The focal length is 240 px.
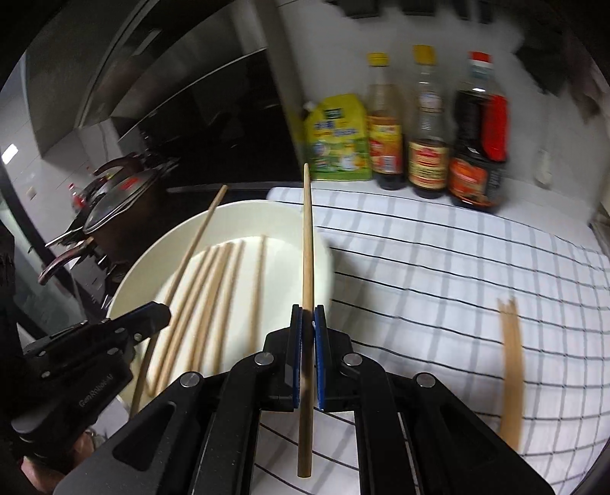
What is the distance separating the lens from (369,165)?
0.42 meters

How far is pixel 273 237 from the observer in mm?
325

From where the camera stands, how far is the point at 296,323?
102 mm

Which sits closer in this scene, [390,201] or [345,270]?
[345,270]

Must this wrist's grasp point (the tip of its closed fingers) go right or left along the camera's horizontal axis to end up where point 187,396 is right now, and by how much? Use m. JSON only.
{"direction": "left", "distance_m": 0.037}

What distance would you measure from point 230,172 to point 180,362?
1.539 ft

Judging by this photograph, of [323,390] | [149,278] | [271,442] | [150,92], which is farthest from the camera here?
[150,92]

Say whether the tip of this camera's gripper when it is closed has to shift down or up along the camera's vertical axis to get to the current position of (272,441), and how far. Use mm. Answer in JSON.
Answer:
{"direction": "down", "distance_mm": 129}

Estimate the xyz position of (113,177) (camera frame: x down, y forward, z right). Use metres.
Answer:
(-0.328, 0.654, -0.773)

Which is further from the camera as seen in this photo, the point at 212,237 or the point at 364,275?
the point at 212,237

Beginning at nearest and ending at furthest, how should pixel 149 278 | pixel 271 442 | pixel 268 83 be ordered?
pixel 271 442 < pixel 149 278 < pixel 268 83

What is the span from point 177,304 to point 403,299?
0.29 meters

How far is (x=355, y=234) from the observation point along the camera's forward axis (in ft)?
1.09

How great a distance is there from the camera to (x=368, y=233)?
32.7 centimetres

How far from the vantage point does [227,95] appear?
1.225 feet

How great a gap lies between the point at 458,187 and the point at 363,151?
19.0 centimetres

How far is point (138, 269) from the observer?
281 mm

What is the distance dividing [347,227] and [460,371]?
0.822 feet

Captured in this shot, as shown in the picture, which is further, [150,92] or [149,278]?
[150,92]

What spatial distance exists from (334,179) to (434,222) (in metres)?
0.23

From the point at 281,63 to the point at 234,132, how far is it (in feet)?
0.62

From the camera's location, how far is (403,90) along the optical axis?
278 mm

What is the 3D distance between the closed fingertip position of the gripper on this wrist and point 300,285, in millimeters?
132

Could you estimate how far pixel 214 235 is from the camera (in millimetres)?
342

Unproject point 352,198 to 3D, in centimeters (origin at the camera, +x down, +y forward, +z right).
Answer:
(-9.7, 35.9, 7.2)

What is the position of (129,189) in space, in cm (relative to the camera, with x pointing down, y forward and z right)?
(-11.7, 29.5, -29.5)

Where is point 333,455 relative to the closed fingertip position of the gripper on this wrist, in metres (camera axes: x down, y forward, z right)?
(0.132, 0.019, 0.022)
